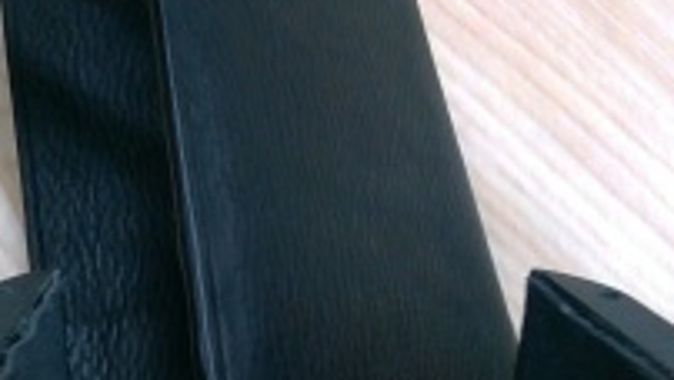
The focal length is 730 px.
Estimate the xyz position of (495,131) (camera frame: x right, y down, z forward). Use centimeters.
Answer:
(4.0, -1.4, 19.6)

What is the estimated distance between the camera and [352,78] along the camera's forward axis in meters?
0.161

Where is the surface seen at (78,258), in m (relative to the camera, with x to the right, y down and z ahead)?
(-0.049, 0.013, 0.132)

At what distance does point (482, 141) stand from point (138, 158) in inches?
3.55

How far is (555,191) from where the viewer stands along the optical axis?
19.4cm

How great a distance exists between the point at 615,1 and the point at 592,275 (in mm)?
87

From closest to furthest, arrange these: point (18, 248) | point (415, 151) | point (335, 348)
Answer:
point (335, 348)
point (18, 248)
point (415, 151)

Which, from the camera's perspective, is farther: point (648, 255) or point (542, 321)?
point (648, 255)

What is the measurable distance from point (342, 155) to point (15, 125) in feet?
0.239

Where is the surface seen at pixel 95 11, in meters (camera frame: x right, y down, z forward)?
(-0.055, -0.040, 0.163)

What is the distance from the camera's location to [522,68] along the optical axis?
20.7cm

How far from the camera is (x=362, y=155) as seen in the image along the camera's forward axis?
15.2cm

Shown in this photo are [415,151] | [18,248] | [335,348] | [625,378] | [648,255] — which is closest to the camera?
[625,378]

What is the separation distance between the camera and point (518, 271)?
18.1 centimetres

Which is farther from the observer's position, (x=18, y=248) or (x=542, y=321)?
(x=18, y=248)

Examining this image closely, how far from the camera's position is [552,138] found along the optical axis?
0.201m

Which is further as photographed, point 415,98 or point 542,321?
point 415,98

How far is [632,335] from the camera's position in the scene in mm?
81

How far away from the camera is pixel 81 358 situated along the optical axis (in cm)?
11.9

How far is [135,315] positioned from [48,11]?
3.09 inches

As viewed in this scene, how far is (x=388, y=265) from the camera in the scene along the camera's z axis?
0.463 ft

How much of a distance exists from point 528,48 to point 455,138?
4.4cm

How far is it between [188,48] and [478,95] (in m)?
0.102
